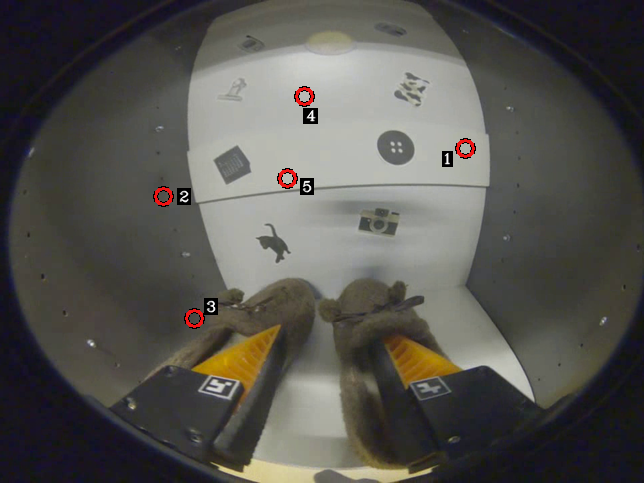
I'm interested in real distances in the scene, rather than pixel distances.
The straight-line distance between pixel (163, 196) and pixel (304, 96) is eighteen centimetres.
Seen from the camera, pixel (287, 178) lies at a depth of twenty-one centimetres.
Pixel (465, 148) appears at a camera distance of eighteen centimetres.
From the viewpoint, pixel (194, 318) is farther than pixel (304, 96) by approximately three centimetres.
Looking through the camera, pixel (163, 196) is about seventeen centimetres away.
